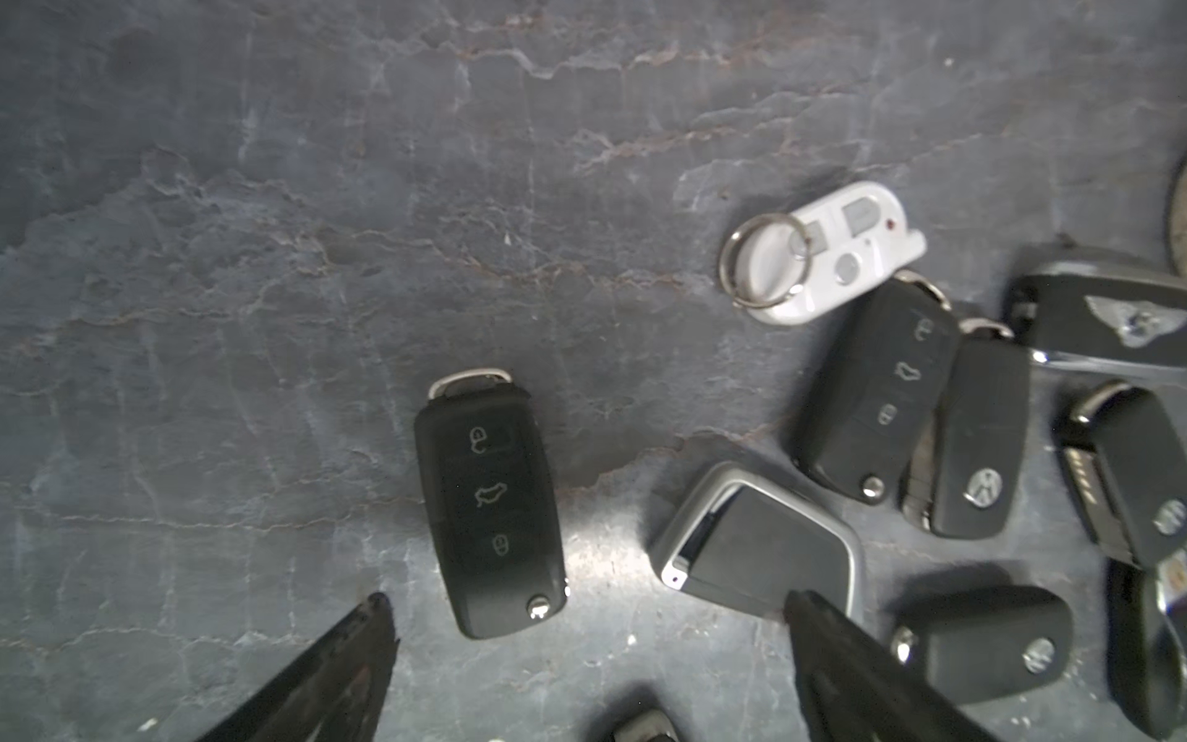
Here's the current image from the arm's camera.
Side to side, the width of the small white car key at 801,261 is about 31mm.
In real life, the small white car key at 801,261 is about 59mm long.
